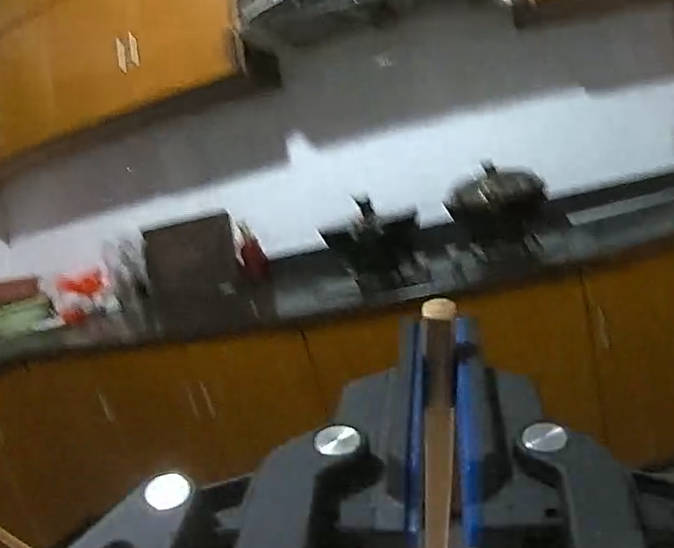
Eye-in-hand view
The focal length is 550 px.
### Camera distance of the surface at <302, 367>? In feet, please.
The surface at <302, 367> sits about 4.9 feet away.

### How far is the surface at <652, 295> located from the surface at <435, 56>? In feet, please.
About 3.6 feet.

### How far away does the surface at <192, 203> sit from the point where this was shot? In feet, please.
Maybe 7.0 feet.

### Estimate the distance that separates the surface at <598, 83> and the surface at <33, 347>. In feet, please.
Close to 7.4 feet.

### Which of these is closer to the viewer: the surface at <33, 347> or the surface at <652, 295>?
The surface at <652, 295> is closest.

### What's the distance from my viewpoint to the surface at <598, 83>? In feet, please.
5.5 feet or so.

